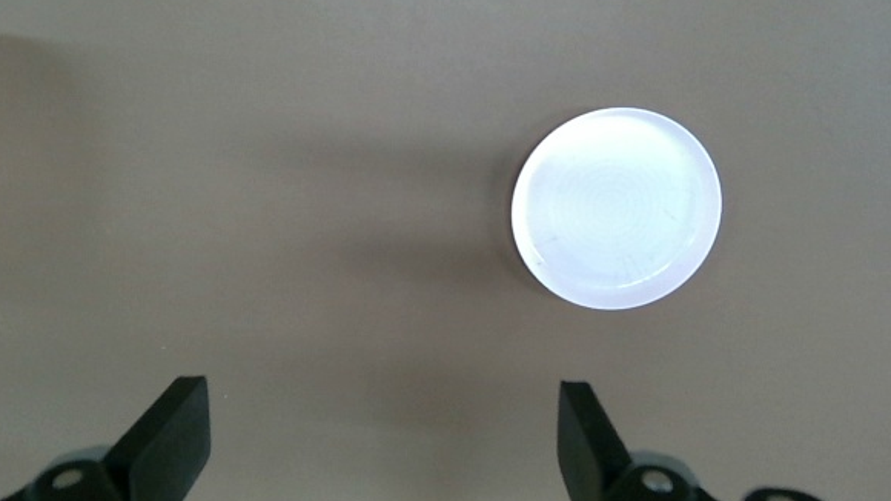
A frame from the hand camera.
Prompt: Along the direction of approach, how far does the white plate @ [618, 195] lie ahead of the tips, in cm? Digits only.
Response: 37.5

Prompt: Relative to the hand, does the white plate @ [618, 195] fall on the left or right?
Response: right

